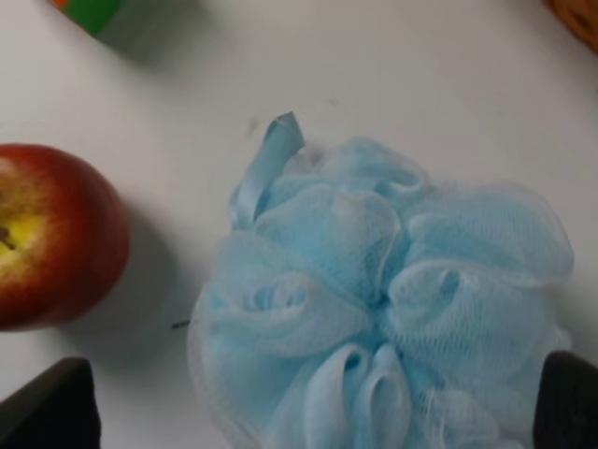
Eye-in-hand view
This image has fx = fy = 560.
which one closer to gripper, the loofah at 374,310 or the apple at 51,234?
The loofah.

